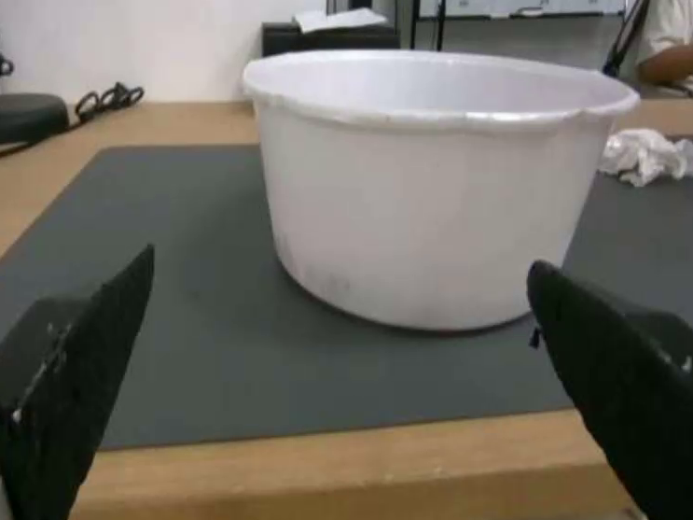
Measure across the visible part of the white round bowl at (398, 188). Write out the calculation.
Actual size ≈ 17.6 cm
Edges: (265, 179), (584, 201)
Apparent size = √((584 - 265)² + (201 - 179)²) = 320 px
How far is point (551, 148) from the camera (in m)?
0.209
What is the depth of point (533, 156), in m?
0.207
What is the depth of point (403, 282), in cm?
23.5
